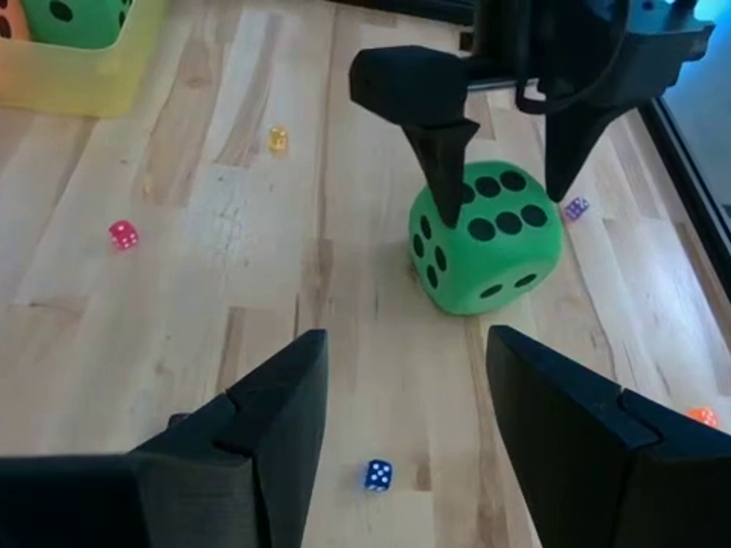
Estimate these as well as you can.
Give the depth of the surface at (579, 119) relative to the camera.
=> Roughly 11.6 inches
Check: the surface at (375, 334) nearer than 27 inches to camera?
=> Yes
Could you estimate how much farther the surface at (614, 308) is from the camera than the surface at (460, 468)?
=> Roughly 3.5 inches
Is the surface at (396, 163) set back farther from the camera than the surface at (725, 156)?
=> No
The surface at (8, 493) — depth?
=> Roughly 1.3 inches
